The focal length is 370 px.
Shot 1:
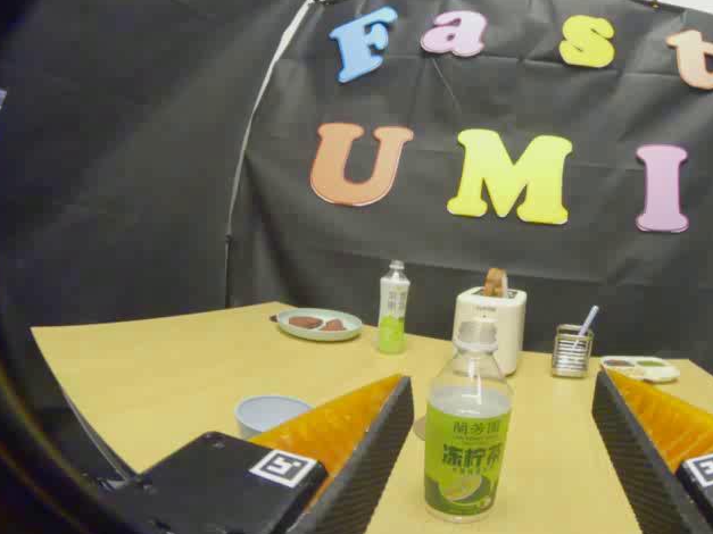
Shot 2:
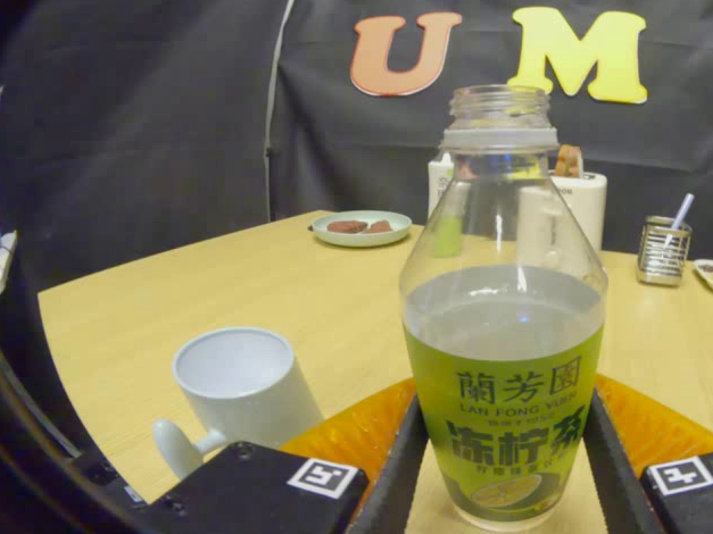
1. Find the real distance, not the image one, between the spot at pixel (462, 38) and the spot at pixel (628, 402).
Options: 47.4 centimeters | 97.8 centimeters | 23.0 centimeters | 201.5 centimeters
97.8 centimeters
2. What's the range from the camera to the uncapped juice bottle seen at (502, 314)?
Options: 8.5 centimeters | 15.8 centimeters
8.5 centimeters
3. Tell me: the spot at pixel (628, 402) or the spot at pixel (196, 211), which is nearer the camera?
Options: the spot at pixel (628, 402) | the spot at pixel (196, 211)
the spot at pixel (628, 402)
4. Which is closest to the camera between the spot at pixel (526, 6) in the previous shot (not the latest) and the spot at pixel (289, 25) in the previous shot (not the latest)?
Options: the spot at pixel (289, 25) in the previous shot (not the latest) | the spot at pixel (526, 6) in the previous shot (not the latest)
the spot at pixel (526, 6) in the previous shot (not the latest)
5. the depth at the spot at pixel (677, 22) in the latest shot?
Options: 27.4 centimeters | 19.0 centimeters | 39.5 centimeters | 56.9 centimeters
39.5 centimeters
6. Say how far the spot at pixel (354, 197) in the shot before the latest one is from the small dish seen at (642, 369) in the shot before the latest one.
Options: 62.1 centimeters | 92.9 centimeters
92.9 centimeters
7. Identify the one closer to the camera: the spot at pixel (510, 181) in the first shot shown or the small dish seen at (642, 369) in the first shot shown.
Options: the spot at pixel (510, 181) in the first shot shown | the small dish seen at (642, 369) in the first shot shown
the small dish seen at (642, 369) in the first shot shown
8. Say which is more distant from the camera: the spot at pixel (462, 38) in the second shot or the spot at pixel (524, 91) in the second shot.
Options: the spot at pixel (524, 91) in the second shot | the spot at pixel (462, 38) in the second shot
the spot at pixel (462, 38) in the second shot
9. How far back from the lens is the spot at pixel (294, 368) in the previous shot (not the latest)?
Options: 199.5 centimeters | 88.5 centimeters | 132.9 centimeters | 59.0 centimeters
59.0 centimeters
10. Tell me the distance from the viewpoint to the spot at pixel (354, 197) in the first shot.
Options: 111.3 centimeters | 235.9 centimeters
111.3 centimeters
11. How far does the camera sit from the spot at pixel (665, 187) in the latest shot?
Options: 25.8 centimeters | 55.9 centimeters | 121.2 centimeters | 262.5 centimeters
55.9 centimeters
